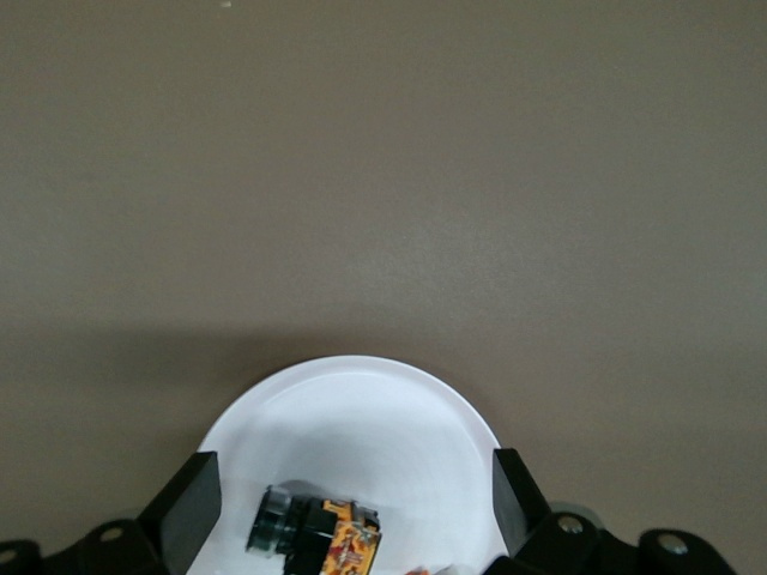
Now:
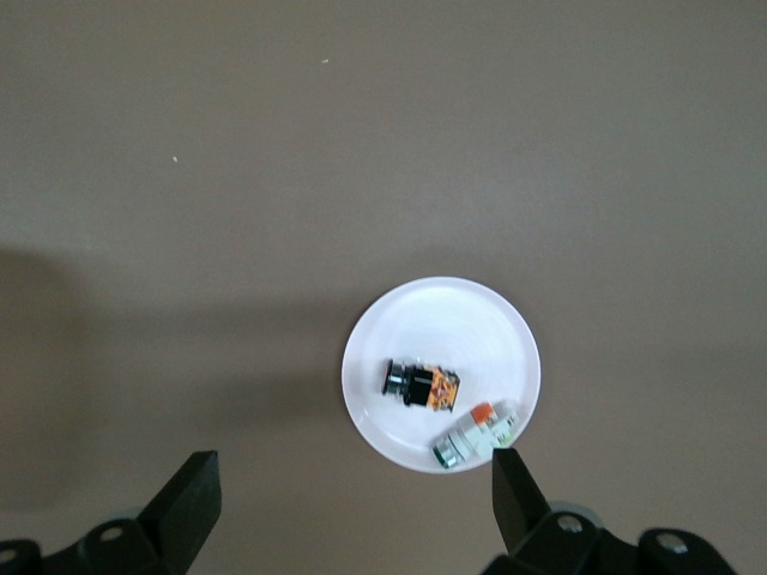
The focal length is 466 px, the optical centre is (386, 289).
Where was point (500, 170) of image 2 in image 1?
[476, 199]
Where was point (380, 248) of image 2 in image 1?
[278, 298]
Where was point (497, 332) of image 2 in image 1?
[452, 452]
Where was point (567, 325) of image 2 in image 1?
[561, 448]
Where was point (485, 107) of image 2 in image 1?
[463, 104]
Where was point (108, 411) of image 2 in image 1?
out of view
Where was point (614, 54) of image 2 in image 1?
[650, 56]
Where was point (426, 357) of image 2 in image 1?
[332, 484]
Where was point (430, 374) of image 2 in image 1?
[333, 521]
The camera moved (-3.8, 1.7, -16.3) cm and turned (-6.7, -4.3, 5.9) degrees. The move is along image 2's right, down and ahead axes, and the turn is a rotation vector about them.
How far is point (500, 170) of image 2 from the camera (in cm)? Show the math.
In image 1: (476, 199)
Lens distortion: small
With the camera's turn undone = (476, 199) rotated by (6.7, 4.3, -5.9) degrees = (503, 128)
Parallax in y = 128 - 170 = -42 px
Pixels from centre = 128 - 289 = -161 px
Depth = (focal length × move down - pixels from centre × move ahead) / parallax = (466 × 1.7 - (-161) × (-16.3)) / (-42) = (792.2 - 2624.3) / (-42) = -1832.1 / (-42) = 43.6 cm
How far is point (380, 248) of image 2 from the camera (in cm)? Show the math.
In image 1: (278, 298)
Lens distortion: small
With the camera's turn undone = (278, 298) rotated by (6.7, 4.3, -5.9) degrees = (313, 253)
Parallax in x = 313 - 380 = -67 px
Pixels from centre = 313 - 386 = -73 px
Depth = (focal length × move right - pixels from centre × move ahead) / parallax = (466 × (-3.8) - (-73) × (-16.3)) / (-67) = (-1770.8 - 1189.9) / (-67) = -2960.7 / (-67) = 44.2 cm
